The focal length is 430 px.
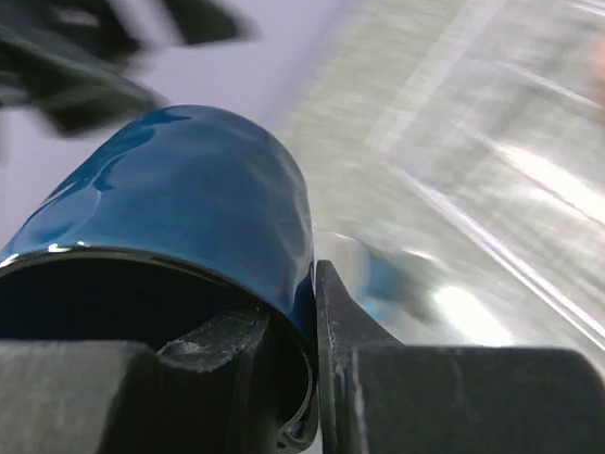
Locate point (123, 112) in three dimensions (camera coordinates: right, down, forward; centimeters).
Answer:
(-10.4, -6.6, 24.7)

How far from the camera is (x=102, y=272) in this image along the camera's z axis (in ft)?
0.476

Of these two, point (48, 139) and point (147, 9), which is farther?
point (48, 139)

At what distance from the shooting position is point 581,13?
0.475 metres

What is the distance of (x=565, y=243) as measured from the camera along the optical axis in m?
0.447

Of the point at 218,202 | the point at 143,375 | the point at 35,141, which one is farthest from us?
the point at 35,141

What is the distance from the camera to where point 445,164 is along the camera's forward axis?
22.13 inches

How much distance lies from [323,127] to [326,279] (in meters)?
0.643

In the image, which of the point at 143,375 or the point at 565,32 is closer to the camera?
the point at 143,375

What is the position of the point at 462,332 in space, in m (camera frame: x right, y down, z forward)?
(0.192, 0.127, 0.508)

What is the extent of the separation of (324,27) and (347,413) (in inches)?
33.22

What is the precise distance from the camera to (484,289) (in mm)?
498

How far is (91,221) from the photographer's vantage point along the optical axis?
0.098 meters

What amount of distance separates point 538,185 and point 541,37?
0.618 ft

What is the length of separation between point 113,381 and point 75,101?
266 millimetres

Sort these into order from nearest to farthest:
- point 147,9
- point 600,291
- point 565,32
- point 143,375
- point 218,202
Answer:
point 143,375, point 218,202, point 600,291, point 565,32, point 147,9

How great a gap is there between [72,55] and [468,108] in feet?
1.568

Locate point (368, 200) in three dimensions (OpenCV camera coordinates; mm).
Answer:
(100, -40, 639)

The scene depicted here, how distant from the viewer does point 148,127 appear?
13.7 centimetres

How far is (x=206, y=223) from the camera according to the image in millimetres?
106

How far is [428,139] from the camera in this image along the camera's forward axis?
1.923 feet

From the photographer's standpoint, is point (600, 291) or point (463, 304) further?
point (463, 304)

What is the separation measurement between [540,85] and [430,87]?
0.490 feet
